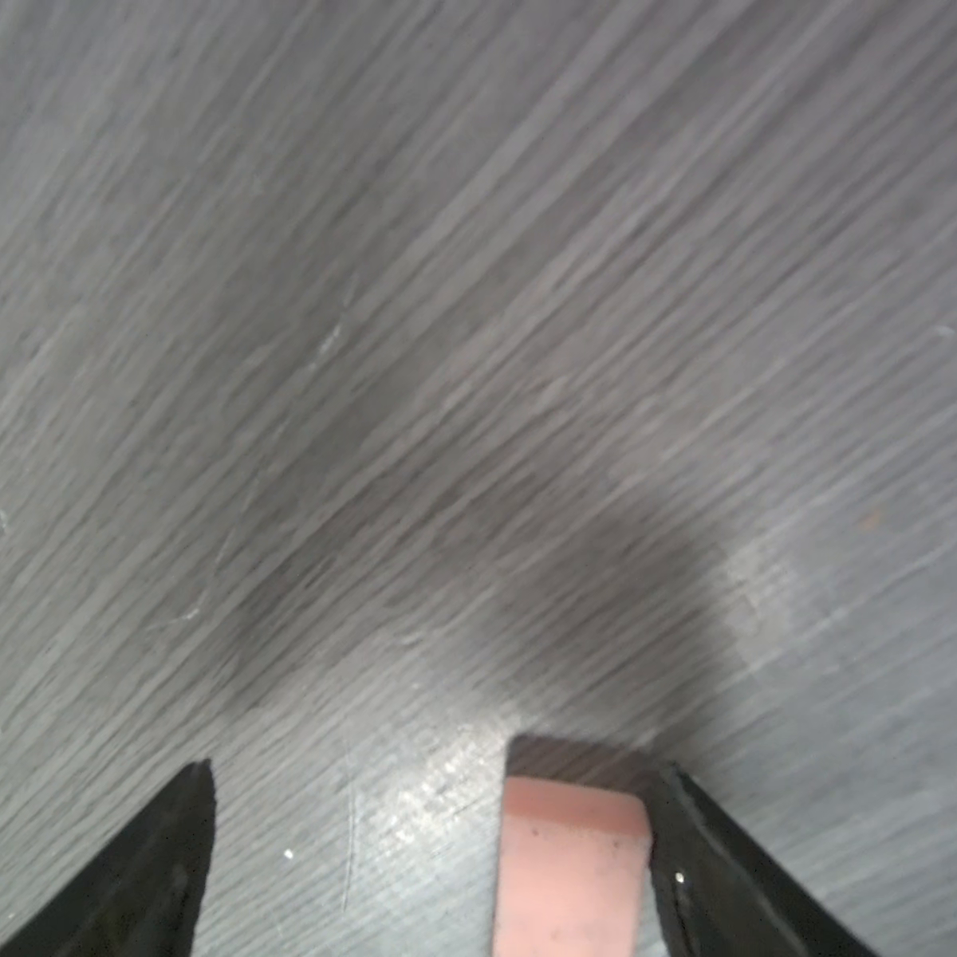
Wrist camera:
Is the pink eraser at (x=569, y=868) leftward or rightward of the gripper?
right
